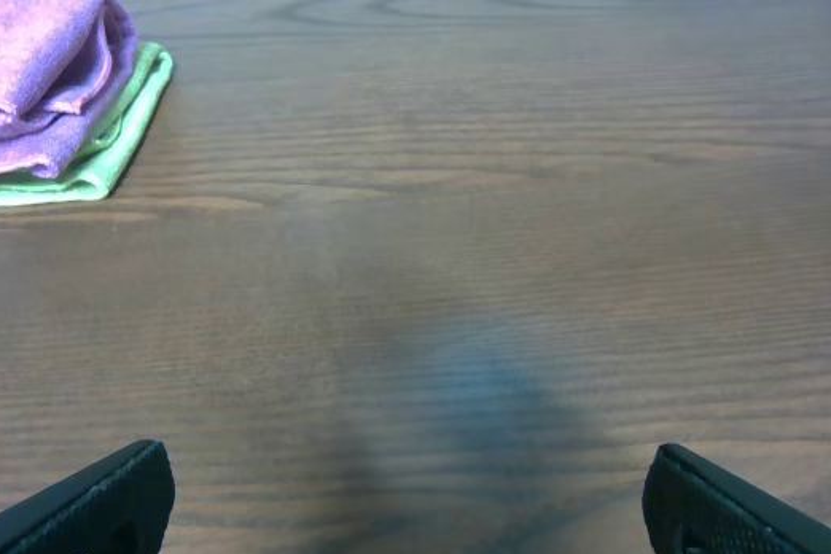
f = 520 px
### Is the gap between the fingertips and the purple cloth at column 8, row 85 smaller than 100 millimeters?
Nope.

